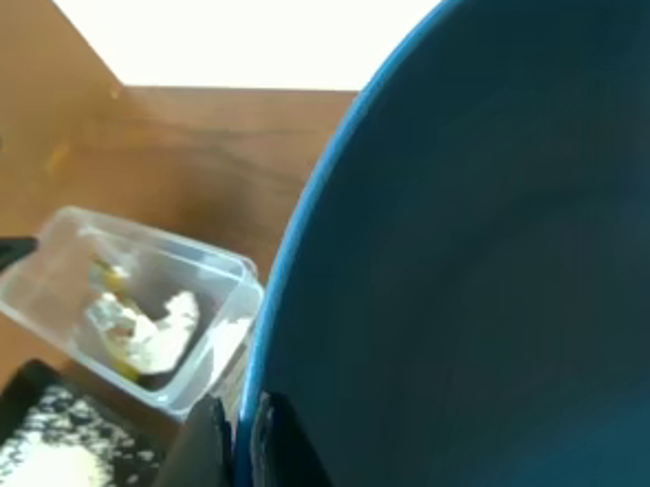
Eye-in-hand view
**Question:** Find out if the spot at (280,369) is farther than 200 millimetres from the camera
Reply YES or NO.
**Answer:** NO

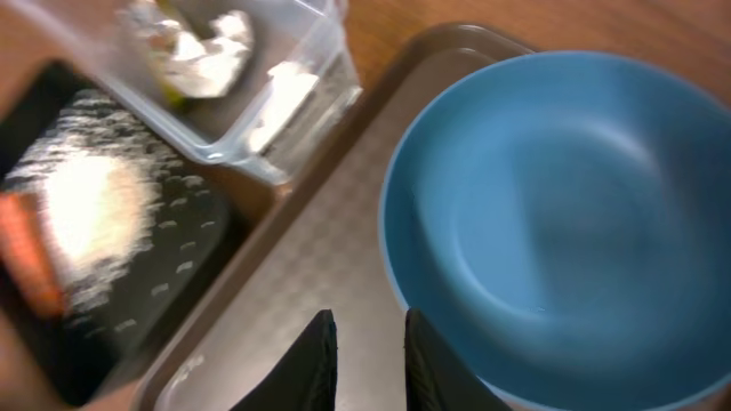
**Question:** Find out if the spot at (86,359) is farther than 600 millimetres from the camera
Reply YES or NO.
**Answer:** NO

